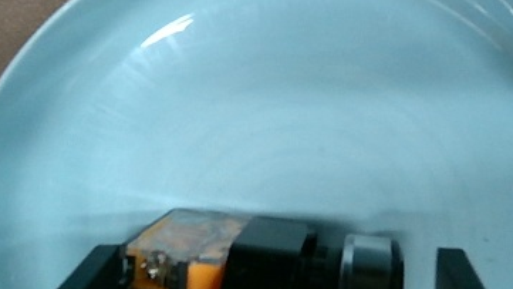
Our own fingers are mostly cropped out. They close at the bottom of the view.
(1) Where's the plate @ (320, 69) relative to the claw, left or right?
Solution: right
